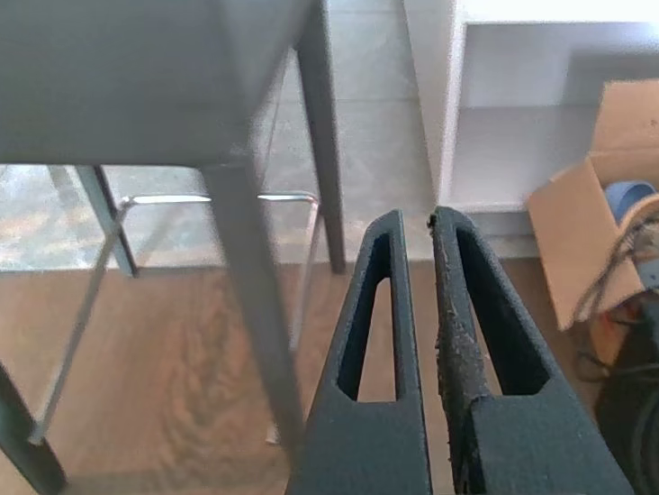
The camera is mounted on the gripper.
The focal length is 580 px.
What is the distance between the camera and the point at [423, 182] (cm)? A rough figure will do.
121 centimeters
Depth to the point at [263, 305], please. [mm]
507 millimeters
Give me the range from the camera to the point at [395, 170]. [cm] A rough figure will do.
125 centimeters
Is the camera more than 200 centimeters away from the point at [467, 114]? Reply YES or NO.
NO
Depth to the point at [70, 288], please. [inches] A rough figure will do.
42 inches
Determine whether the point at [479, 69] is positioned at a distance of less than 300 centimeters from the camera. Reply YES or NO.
YES
